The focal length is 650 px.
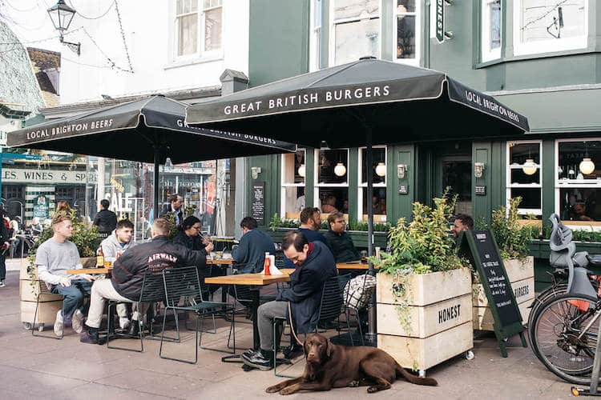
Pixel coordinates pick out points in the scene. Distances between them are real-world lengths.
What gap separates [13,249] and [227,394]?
1688 centimetres

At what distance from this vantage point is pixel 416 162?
42.2 feet

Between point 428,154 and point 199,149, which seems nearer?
point 199,149

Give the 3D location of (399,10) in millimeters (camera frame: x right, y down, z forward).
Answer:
(2044, -3931, 13391)

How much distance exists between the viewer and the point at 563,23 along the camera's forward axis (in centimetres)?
1152

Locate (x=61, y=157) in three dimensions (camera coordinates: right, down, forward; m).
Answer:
(-9.58, -1.72, 25.97)

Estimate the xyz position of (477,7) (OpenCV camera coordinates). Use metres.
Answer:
(3.39, -3.68, 12.38)

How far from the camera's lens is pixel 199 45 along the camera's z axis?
1631 centimetres

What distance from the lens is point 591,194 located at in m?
11.4

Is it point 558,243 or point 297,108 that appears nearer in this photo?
point 297,108

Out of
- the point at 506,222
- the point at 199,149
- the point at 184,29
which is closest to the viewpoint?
the point at 506,222

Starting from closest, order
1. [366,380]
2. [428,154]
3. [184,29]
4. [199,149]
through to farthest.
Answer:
[366,380], [199,149], [428,154], [184,29]

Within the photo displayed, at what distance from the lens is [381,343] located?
20.5ft

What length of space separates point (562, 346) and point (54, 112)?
16.2 m

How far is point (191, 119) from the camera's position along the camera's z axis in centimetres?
745

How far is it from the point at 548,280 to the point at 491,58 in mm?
4242

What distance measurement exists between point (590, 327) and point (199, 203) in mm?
11643

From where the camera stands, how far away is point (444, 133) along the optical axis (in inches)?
368

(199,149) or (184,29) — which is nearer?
(199,149)

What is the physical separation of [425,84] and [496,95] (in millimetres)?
6489

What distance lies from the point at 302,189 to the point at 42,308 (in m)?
7.18

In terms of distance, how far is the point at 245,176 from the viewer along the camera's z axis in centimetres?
1515

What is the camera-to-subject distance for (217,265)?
10336mm
